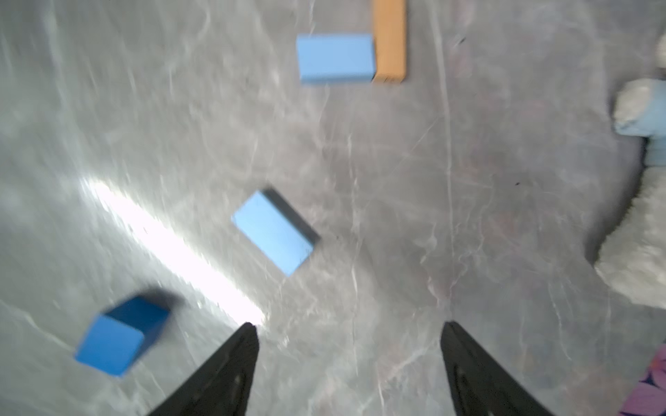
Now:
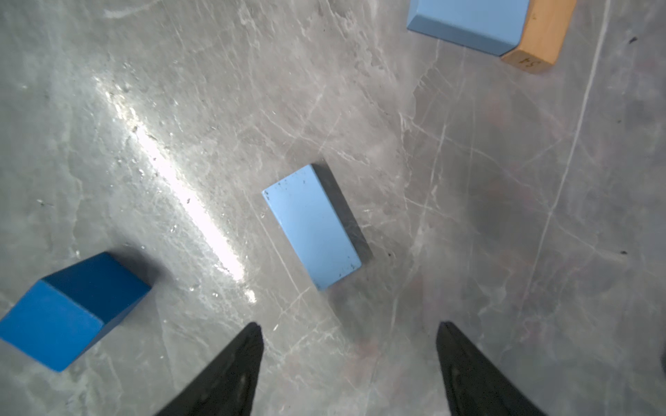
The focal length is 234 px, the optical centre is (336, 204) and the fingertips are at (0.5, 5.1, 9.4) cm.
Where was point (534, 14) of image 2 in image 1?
[379, 52]
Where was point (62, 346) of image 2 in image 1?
[118, 357]
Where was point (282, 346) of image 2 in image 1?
[277, 330]
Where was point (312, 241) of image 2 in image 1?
[275, 243]
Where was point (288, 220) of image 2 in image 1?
[254, 233]
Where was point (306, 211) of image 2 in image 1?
[265, 223]
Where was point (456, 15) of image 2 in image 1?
[327, 70]
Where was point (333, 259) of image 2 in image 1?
[292, 250]
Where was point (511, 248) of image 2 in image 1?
[429, 206]
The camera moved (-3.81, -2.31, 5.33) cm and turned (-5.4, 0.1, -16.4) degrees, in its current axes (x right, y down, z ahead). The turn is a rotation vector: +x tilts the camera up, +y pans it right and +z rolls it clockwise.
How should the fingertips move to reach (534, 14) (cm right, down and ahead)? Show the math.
Match in image 1: (379, 52)
Lens distortion: small
Without the rotation = (379, 52) rotated by (5.4, -0.1, 16.4) degrees = (429, 39)
Shift in x = 429 − 534 = -105 px
Pixels from centre = 429 − 336 = 93 px
Depth = (focal length × move right − pixels from centre × move ahead) ÷ shift = (234 × (-3.81) − 93 × 5.33) ÷ (-105) = (-891.54 − 495.69) ÷ (-105) = -1387.23 ÷ (-105) = 13.2 cm
Right of the camera ≈ 11.2 cm
Down from the camera ≈ -10.1 cm
Offset = (right, down, depth) − fingertips = (11.2, -10.1, 13.2) − (0.5, 5.1, 9.4) = (10.7, -15.2, 3.8) cm
Between the fingers? no
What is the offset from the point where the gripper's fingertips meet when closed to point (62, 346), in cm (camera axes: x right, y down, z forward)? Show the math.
Match in image 1: (118, 357)
Lens distortion: small
Without the rotation = (118, 357) rotated by (5.4, -0.1, 16.4) degrees = (97, 264)
Shift in y = 264 − 346 = -82 px
Pixels from centre = 264 − 204 = 60 px
Depth = (focal length × move down − pixels from centre × move ahead) ÷ shift = (234 × (-2.31) − 60 × 5.33) ÷ (-82) = (-540.54 − 319.8) ÷ (-82) = -860.34 ÷ (-82) = 10.5 cm
Right of the camera ≈ -12.4 cm
Down from the camera ≈ 5.9 cm
Offset = (right, down, depth) − fingertips = (-12.4, 5.9, 10.5) − (0.5, 5.1, 9.4) = (-12.9, 0.8, 1.1) cm
Between the fingers? no
